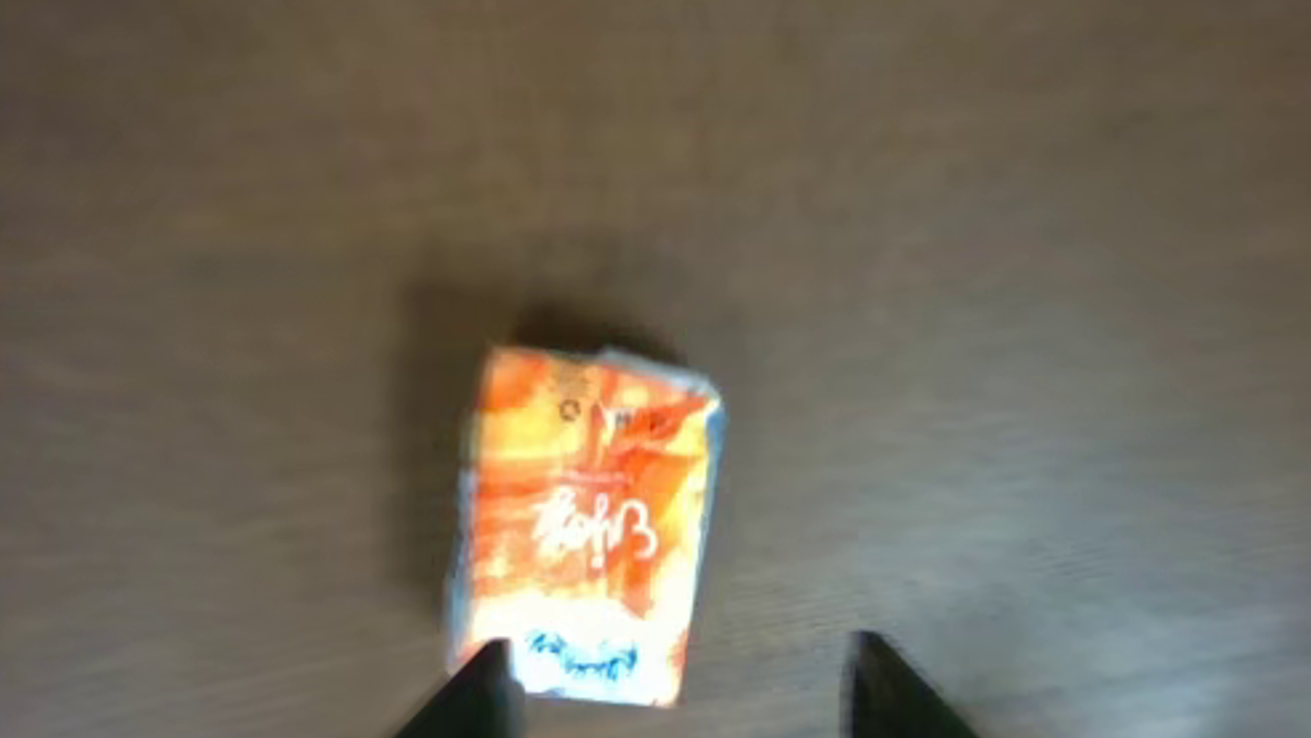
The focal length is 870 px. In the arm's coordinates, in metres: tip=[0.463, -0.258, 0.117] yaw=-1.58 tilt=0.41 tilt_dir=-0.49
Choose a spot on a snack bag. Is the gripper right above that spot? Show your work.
Snack bag: pixel (595, 438)
Going straight down, the gripper lands at: (601, 492)
Error right in the picture ≈ -0.001 m
Error up in the picture ≈ 0.012 m
Picture right, in the arm's axes = (cos(yaw), sin(yaw)) = (cos(-1.58), sin(-1.58)) = (-0.009, -1.000)
Picture up, in the arm's axes = (-sin(yaw), cos(yaw)) = (1.000, -0.009)
Move = error right × picture right + error up × picture up = -0.001 × (-0.009, -1.000) + 0.012 × (1.000, -0.009) = (0.012, 0.001) m
Goal = tip + move = (0.463, -0.258) + (0.012, 0.001) = (0.475, -0.257) m
Distance to move = √(0.012² + 0.001²) = 0.012 m
Lined up (within 0.02 m)? 0.012 < 0.02, so yes
